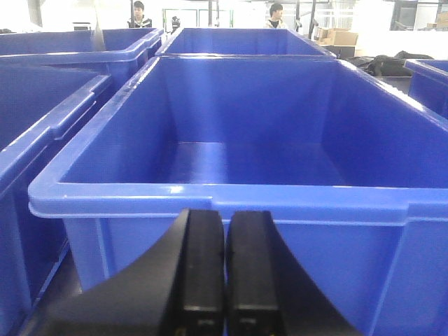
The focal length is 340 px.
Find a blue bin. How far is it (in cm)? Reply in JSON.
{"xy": [333, 150], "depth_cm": 61.8}
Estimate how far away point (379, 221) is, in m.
0.22
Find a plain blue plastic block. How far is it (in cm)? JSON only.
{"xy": [222, 41], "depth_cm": 105.3}
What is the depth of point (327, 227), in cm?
22.9
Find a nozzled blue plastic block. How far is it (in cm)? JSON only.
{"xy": [128, 55], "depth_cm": 54.1}
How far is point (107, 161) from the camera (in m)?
0.33
